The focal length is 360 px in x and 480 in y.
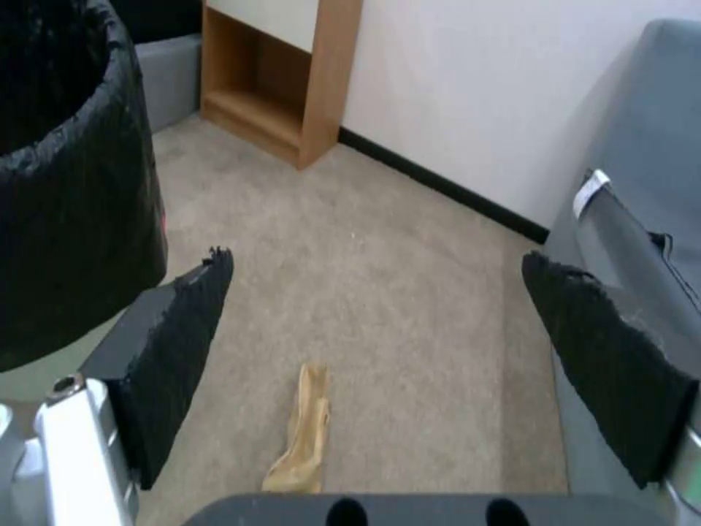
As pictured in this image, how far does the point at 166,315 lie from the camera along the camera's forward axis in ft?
0.280

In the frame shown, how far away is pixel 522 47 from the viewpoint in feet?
3.591

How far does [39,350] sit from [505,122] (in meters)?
1.248

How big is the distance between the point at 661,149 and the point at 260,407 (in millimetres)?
1100

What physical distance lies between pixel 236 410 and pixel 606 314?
54.4 cm

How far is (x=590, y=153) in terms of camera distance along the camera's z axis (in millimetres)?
1089

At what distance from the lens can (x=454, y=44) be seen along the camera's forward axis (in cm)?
115.9

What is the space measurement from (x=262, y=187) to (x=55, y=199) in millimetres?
795

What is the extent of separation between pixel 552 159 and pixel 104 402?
1.341 m

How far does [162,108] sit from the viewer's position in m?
1.065

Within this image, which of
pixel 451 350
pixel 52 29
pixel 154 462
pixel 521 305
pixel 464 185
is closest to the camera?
pixel 154 462

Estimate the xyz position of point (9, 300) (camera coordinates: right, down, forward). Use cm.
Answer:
(-23.7, 1.9, 24.4)

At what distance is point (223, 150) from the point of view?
3.637ft

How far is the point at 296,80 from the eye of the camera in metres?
1.335

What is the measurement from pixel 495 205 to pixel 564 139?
260mm

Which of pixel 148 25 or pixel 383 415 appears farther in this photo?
pixel 148 25

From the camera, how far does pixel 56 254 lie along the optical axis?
0.259 m

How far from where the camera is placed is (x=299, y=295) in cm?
76.1

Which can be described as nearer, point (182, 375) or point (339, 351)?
point (182, 375)

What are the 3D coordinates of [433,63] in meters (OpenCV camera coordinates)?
(0.275, -0.511, 1.203)

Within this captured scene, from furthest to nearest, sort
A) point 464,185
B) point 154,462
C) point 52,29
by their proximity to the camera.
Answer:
point 464,185 > point 52,29 > point 154,462

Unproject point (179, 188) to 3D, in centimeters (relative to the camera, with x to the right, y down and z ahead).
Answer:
(-44.2, -14.6, 90.6)

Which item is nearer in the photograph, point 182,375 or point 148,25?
point 182,375
